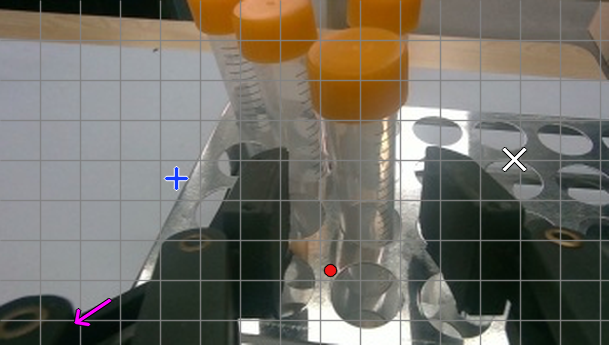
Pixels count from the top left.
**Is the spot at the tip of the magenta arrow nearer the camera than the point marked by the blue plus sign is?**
Yes.

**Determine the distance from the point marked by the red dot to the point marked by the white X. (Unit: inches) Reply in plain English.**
Roughly 3.1 inches.

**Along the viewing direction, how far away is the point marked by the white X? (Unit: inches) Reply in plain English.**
Estimated at 5.1 inches.

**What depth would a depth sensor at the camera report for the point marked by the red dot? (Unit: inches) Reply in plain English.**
It's about 4.1 inches away.

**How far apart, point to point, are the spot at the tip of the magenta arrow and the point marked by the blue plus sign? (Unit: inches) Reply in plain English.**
About 7.3 inches, straight-line.

